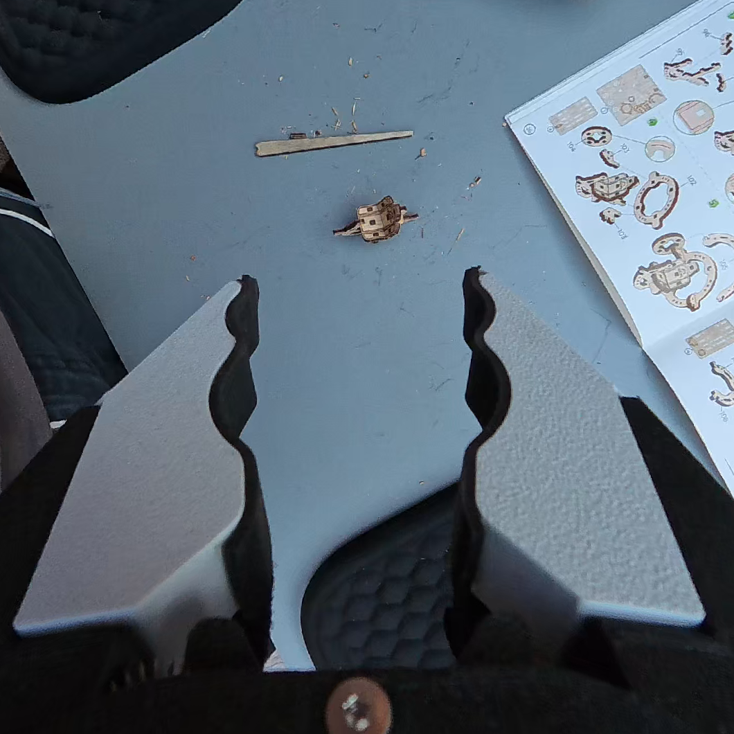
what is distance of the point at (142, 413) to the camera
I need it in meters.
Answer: The camera is 0.091 m from the point at (142, 413).
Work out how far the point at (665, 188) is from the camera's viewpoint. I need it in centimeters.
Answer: Roughly 29.4 cm.
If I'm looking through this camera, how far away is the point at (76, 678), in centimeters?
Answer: Looks like 5.9 cm.
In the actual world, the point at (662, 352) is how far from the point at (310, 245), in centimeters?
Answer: roughly 20.9 cm
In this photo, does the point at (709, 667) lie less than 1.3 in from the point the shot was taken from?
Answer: No.
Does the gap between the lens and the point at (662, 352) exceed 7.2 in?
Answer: Yes.
